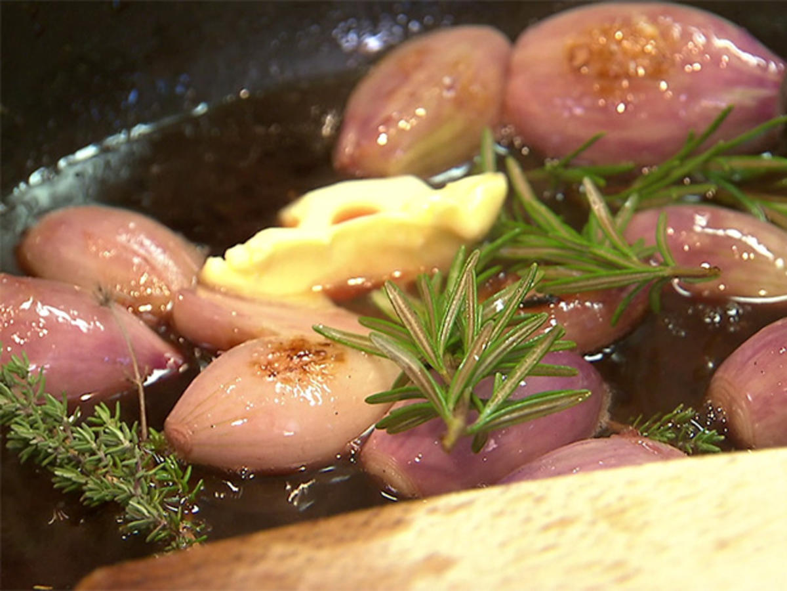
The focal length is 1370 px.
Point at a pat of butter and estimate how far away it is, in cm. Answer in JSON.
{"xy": [361, 234], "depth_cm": 28.6}
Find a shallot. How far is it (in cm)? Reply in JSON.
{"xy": [502, 448], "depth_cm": 24.6}
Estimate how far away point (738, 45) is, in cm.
31.8
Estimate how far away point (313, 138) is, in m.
0.343
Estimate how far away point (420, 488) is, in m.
0.247
